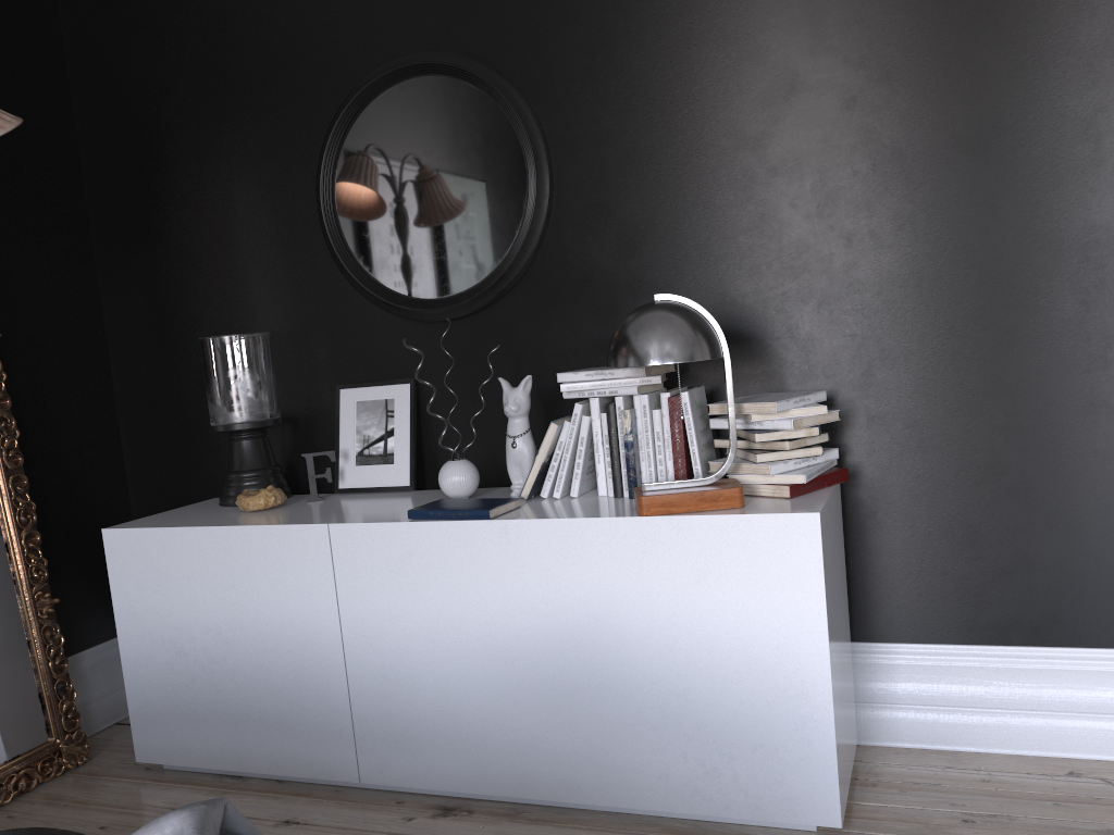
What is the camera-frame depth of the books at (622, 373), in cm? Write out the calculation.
Edge pixels: (556, 377), (674, 368)
Actual size parallel to the image plane ≈ 37.1 cm
Size in pixels = √((674 - 556)² + (377 - 368)²) = 118 px
Focal length ≈ 960 px
Depth = focal length · actual size / size in pixels = 960 · 37.1 / 118 = 301.8 cm
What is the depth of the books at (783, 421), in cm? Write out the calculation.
Edge pixels: (710, 425), (839, 418)
Actual size parallel to the image plane ≈ 38.0 cm
Size in pixels = √((839 - 710)² + (425 - 418)²) = 129 px
Depth = focal length · actual size / size in pixels = 960 · 38.0 / 129 = 282.8 cm
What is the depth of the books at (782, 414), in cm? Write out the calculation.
Edge pixels: (737, 418), (828, 408)
Actual size parallel to the image plane ≈ 27.2 cm
Size in pixels = √((828 - 737)² + (418 - 408)²) = 92 px
Depth = focal length · actual size / size in pixels = 960 · 27.2 / 92 = 283.8 cm
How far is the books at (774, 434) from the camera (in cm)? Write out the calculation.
Edge pixels: (737, 436), (820, 432)
Actual size parallel to the image plane ≈ 24.5 cm
Size in pixels = √((820 - 737)² + (436 - 432)²) = 83 px
Depth = focal length · actual size / size in pixels = 960 · 24.5 / 83 = 283.4 cm
